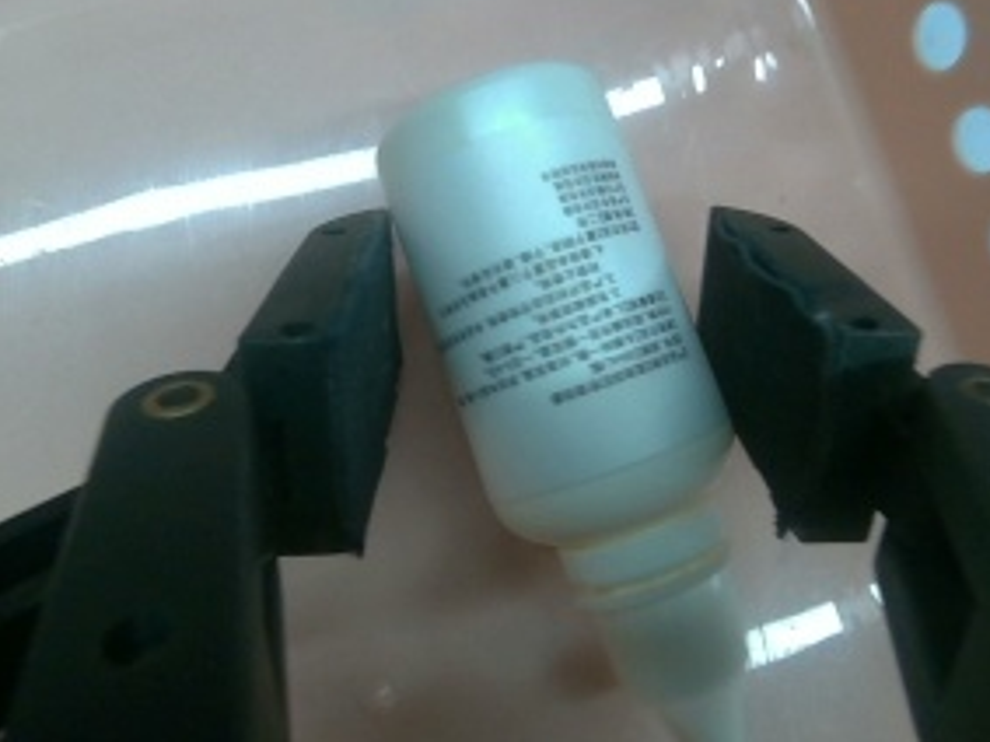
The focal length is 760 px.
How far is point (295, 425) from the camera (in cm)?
7.1
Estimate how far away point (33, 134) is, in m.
0.108
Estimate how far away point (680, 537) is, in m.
0.079
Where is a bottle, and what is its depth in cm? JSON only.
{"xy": [568, 348], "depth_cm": 7.7}
